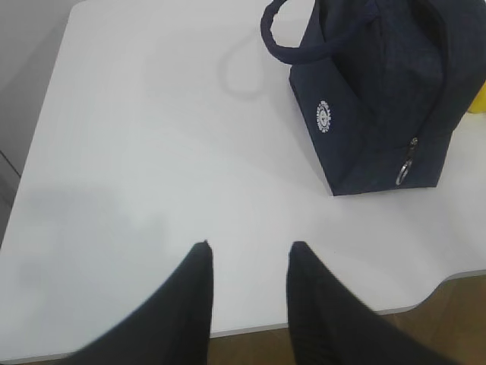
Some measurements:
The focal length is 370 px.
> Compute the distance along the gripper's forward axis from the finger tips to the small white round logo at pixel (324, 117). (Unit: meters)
0.315 meters
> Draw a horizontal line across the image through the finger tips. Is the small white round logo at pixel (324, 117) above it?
yep
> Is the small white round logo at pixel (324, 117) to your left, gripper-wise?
nope
